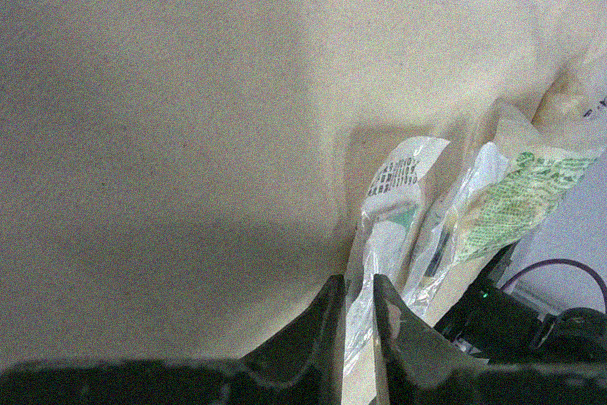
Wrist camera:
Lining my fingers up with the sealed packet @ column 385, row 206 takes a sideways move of 1 centimetre right.
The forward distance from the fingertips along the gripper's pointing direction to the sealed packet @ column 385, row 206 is 2 centimetres.
